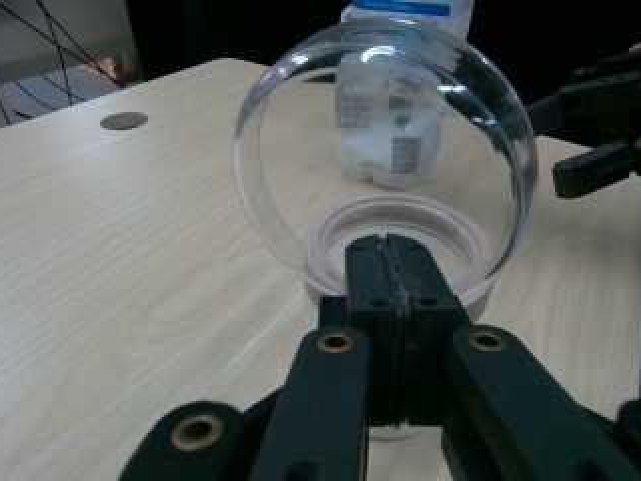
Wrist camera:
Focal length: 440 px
1. Tell me the distance from the viewpoint to the spot at 231,125. Use cm.
The spot at 231,125 lies at roughly 48.4cm from the camera.
2. How far away from the viewer does the spot at 429,383 sit in cm?
The distance between the lens and the spot at 429,383 is 7.9cm.
3. How far is the spot at 259,327 located from the spot at 77,127 in cm?
The distance of the spot at 259,327 from the spot at 77,127 is about 34.3cm.
4. From where the camera is, is the spot at 77,127 the more distant one compared to the spot at 3,245?
yes
5. What's the depth of the spot at 571,339 in this frame in cm?
The camera sees the spot at 571,339 at a depth of 25.7cm.
